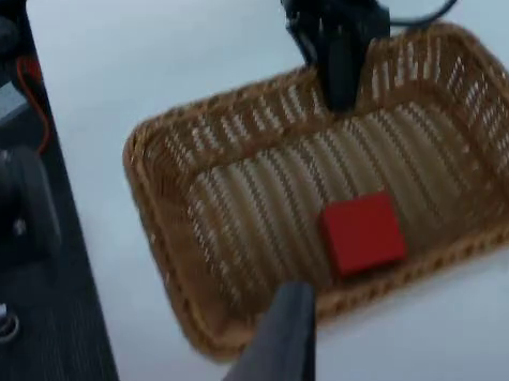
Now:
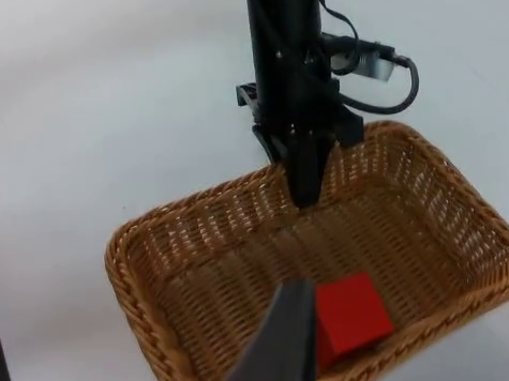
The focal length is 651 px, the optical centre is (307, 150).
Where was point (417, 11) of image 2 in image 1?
out of view
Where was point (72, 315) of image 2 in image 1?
[187, 360]
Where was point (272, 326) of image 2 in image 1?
on the gripper
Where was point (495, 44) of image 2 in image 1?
out of view
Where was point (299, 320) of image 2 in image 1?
on the gripper
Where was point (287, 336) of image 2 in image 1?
on the gripper
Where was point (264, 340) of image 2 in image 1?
on the gripper
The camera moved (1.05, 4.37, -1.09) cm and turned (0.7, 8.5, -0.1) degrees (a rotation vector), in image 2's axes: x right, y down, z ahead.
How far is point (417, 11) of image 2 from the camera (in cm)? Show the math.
In image 1: out of view, so can't triangulate
Estimated depth ≈ 82.3 cm
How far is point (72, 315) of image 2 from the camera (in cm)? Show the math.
In image 1: (187, 360)
Lens distortion: small
Corrected for the turn = (187, 360) rotated by (-0.7, -8.5, 0.1) degrees = (82, 377)
Disparity in y = 377 - 315 = 62 px
Pixels from centre = 377 - 150 = 227 px
Depth = (focal length × move down - pixels from centre × move ahead) / disparity = (651 × 4.37 - 227 × (-1.09)) / 62 = (2844.87 - (-247.43)) / 62 = 3092.3 / 62 = 49.9 cm
